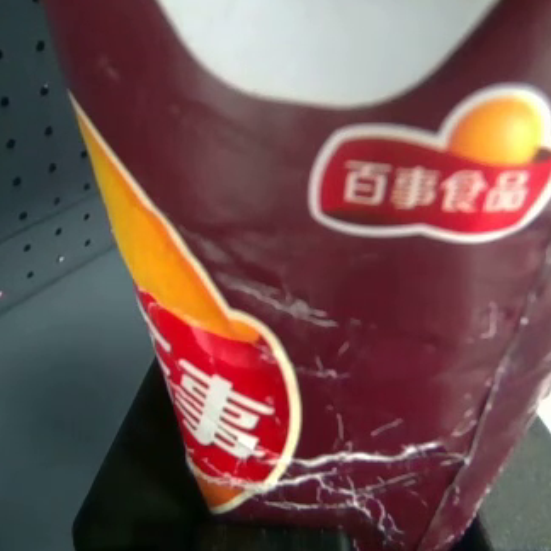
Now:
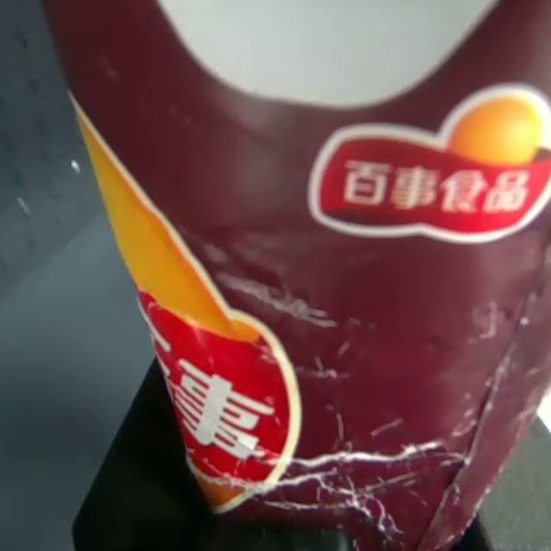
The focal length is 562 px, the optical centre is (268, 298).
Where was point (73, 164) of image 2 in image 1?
hidden
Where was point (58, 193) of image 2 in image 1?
hidden
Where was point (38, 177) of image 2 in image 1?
hidden
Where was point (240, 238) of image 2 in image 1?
on the gripper
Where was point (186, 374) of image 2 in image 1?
on the gripper
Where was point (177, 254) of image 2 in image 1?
on the gripper
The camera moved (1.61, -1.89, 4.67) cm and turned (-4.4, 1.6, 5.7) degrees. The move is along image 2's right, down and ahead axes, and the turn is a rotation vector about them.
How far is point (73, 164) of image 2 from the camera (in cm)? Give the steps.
Same point in image 1: hidden, so can't triangulate
Depth by eye ≈ 38.8 cm
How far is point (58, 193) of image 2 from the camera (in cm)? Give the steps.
Same point in image 1: hidden, so can't triangulate
Depth by eye ≈ 38.6 cm
